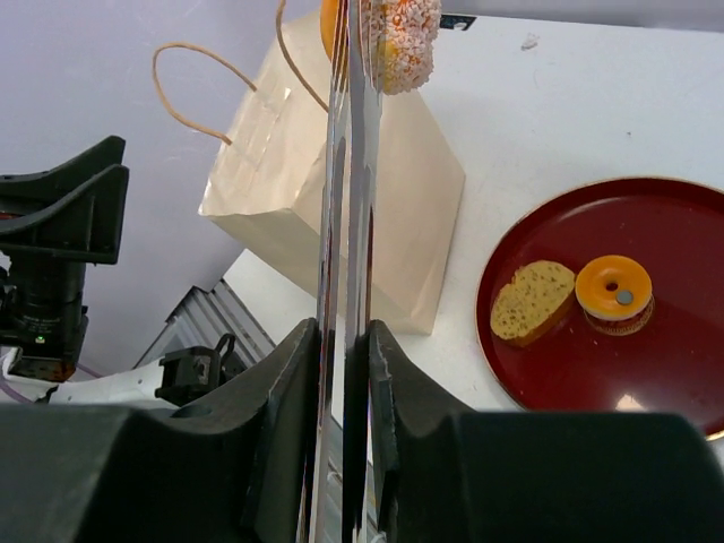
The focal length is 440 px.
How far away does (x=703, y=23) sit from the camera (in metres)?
0.562

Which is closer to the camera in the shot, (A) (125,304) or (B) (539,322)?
(B) (539,322)

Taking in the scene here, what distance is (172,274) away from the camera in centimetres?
87.8

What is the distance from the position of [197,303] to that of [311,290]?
468mm

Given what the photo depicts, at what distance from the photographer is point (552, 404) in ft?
1.531

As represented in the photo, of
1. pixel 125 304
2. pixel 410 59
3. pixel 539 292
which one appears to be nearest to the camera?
pixel 410 59

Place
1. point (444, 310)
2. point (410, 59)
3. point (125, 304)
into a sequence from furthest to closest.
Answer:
point (125, 304) > point (444, 310) > point (410, 59)

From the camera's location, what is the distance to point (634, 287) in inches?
17.50

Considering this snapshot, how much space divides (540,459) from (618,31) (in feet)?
2.607

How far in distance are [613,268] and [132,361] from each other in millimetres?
890

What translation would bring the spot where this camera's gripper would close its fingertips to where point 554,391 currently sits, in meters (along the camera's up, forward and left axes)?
(-0.105, 0.322, -0.212)

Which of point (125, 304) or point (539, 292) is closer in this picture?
point (539, 292)

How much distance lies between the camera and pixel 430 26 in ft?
0.447

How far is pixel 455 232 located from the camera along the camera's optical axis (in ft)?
2.089

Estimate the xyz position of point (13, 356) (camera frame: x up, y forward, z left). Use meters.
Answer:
(-0.082, 0.457, 0.365)

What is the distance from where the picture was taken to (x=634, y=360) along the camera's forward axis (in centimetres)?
44.5

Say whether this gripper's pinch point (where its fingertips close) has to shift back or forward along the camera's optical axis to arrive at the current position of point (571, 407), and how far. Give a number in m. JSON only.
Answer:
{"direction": "forward", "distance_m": 0.307}

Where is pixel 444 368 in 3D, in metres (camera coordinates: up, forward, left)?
(-0.113, 0.556, -0.102)

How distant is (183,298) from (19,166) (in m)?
0.366

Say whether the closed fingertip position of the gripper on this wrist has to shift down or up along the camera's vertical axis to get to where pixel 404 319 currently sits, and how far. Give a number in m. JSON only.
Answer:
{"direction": "down", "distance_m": 0.034}

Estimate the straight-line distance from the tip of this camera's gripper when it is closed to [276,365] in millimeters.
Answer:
52

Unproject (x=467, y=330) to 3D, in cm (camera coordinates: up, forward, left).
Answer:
(-6.7, 56.1, -13.3)

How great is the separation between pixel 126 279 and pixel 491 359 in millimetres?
681

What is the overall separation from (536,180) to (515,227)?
9.5cm

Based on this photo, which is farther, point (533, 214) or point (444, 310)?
point (444, 310)

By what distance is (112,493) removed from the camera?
31 millimetres

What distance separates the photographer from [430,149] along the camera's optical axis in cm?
54.1
